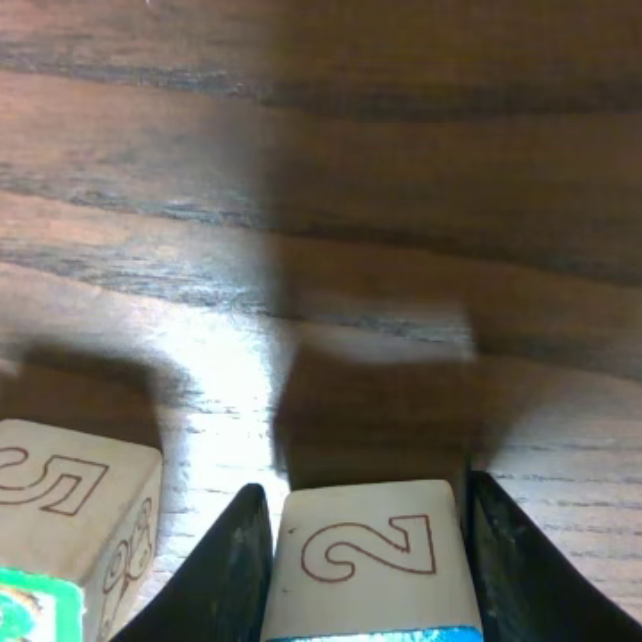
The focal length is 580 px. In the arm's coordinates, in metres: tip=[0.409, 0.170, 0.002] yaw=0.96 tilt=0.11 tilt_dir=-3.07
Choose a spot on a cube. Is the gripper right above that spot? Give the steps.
Cube: pixel (11, 559)
Going straight down, the gripper lands at: (351, 530)
Gap right in the picture ≈ -0.045 m
Gap up in the picture ≈ 0.007 m (as if seen from straight overhead; perspective puts the point's pixel below the landing spot)
Picture right, in the arm's axes = (cos(yaw), sin(yaw)) = (cos(0.96), sin(0.96)) = (0.574, 0.819)
Picture up, in the arm's axes = (-sin(yaw), cos(yaw)) = (-0.819, 0.574)
Move = gap right × picture right + gap up × picture up = -0.045 × (0.574, 0.819) + 0.007 × (-0.819, 0.574) = (-0.032, -0.033) m
Goal = tip + move = (0.409, 0.170) + (-0.032, -0.033) = (0.377, 0.137) m
Distance to move = √((-0.032)² + (-0.033)²) = 0.046 m
Lined up (within 0.02 m)? 0.046 ≥ 0.02, so no
